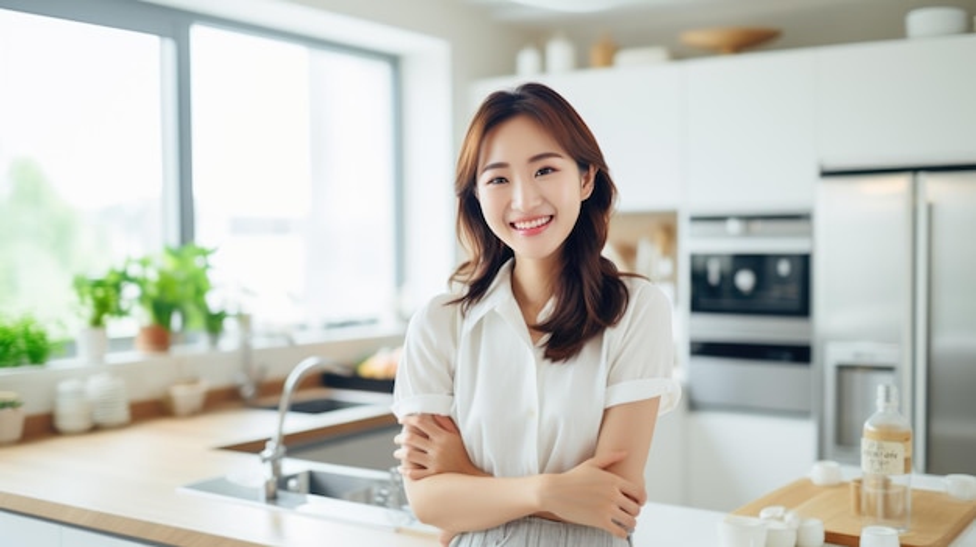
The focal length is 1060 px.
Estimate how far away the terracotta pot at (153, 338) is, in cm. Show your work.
Edge pixels: (136, 338), (170, 338)
Physical size ≈ 11.9 cm
Size in pixels = 170 − 136 = 34 px
Distance = focal length × physical size ÷ size in pixels = 1060 × 11.9 ÷ 34 = 371.0 cm
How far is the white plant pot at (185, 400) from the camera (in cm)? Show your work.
Edge pixels: (167, 389), (208, 389)
Physical size ≈ 14.1 cm
Size in pixels = 208 − 167 = 41 px
Distance = focal length × physical size ÷ size in pixels = 1060 × 14.1 ÷ 41 = 364.5 cm
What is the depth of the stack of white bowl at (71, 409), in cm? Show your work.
Edge pixels: (73, 378), (73, 433)
Physical size ≈ 17.4 cm
Size in pixels = 433 − 378 = 55 px
Distance = focal length × physical size ÷ size in pixels = 1060 × 17.4 ÷ 55 = 335.3 cm
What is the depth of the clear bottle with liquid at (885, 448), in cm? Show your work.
Edge pixels: (885, 384), (885, 525)
Physical size ≈ 25.0 cm
Size in pixels = 525 − 384 = 141 px
Distance = focal length × physical size ÷ size in pixels = 1060 × 25.0 ÷ 141 = 187.9 cm
